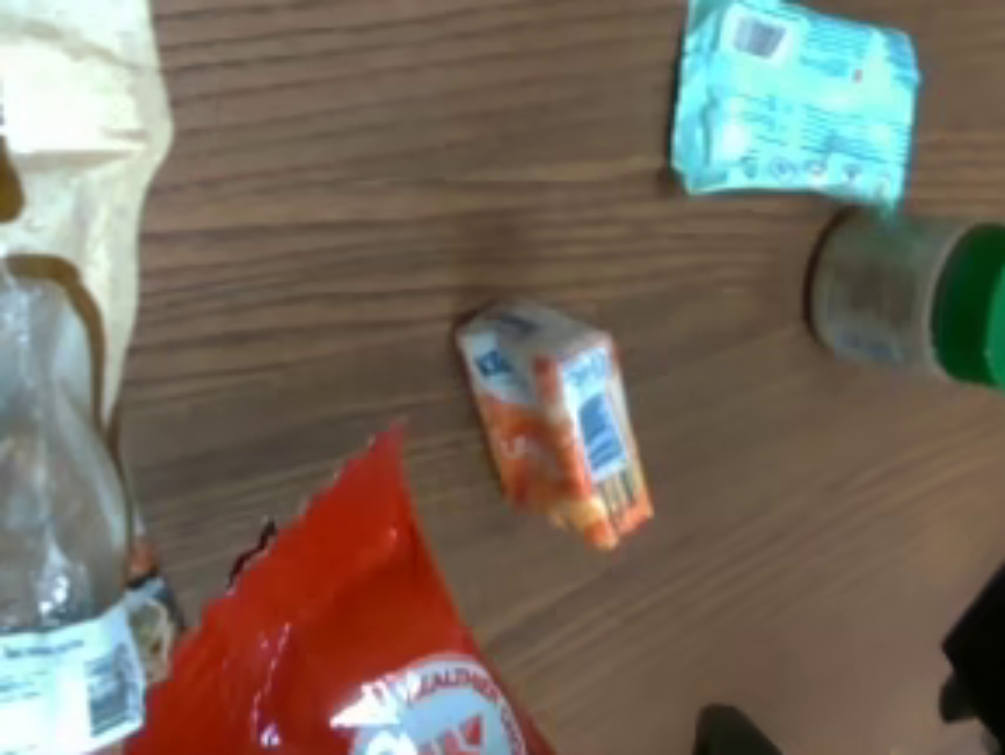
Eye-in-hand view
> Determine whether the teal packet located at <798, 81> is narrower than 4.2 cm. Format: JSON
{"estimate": false}
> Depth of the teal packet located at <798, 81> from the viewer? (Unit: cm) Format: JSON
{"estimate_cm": 43.2}
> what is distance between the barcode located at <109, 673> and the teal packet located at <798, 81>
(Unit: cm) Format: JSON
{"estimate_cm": 32.2}
